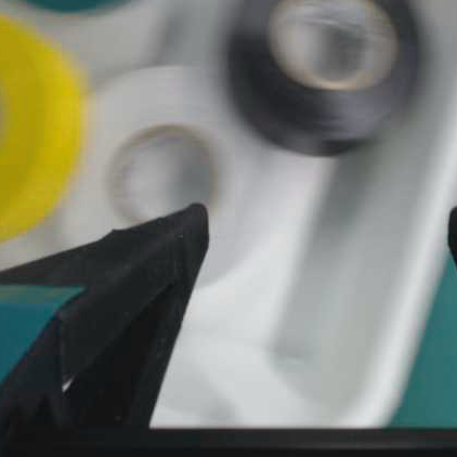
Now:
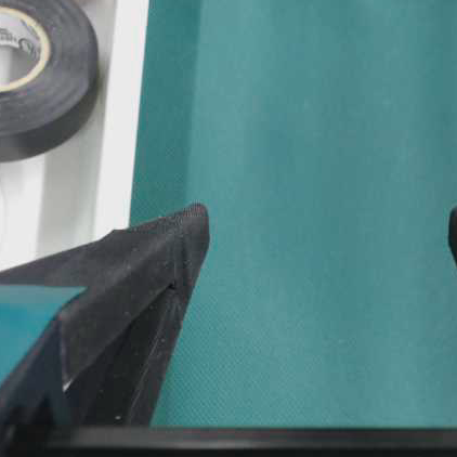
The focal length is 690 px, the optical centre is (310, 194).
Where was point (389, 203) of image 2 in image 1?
out of view
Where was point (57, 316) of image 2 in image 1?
on the gripper
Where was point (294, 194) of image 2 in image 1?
out of view
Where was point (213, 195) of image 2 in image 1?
out of view
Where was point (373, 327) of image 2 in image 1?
out of view
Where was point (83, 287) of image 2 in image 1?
on the gripper
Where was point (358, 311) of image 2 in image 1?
out of view
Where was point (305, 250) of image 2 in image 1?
out of view
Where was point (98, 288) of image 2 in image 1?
on the gripper
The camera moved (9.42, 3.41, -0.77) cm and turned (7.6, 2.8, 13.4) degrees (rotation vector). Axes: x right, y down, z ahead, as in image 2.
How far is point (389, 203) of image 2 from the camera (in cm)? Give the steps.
Same point in image 1: out of view, so can't triangulate
Estimated depth ~ 26.9 cm
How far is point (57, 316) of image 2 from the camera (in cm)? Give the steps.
Same point in image 1: it moves with the camera, so can't triangulate
Estimated depth ~ 9.3 cm
